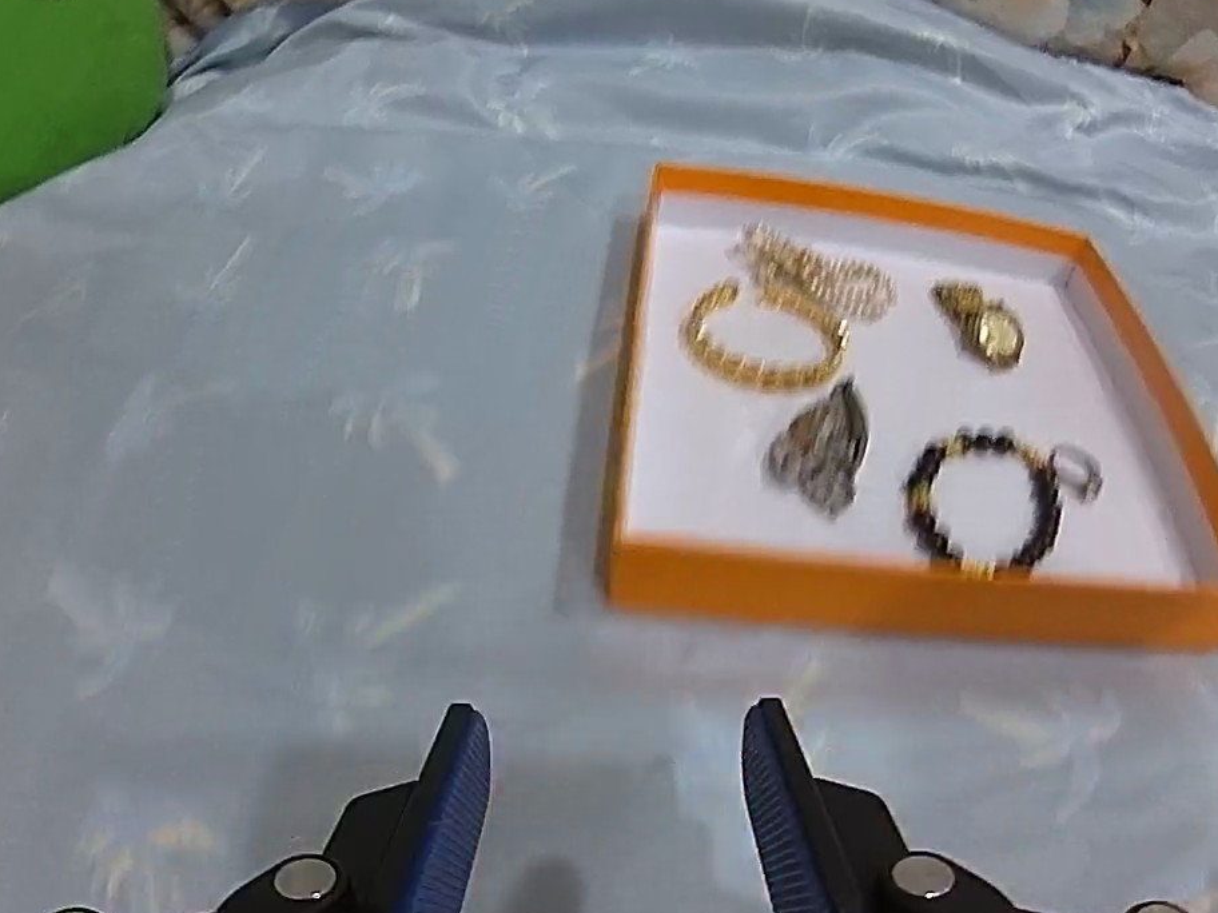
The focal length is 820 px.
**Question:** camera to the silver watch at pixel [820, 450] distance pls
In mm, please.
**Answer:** 249mm

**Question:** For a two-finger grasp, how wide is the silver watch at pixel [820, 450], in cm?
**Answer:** 2.7cm

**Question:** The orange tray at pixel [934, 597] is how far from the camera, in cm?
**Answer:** 20.0cm

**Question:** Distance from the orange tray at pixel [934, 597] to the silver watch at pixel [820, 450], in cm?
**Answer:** 6.7cm

